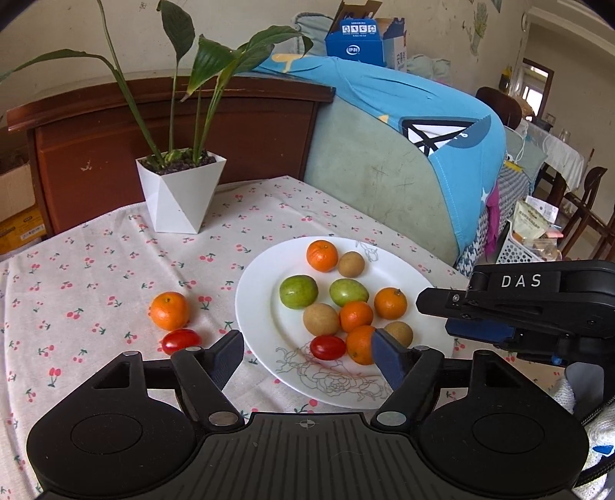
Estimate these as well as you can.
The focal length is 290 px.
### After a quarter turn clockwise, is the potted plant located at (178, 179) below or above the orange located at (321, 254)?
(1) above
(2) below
1

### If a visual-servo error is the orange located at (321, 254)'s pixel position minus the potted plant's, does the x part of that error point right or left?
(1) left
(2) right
2

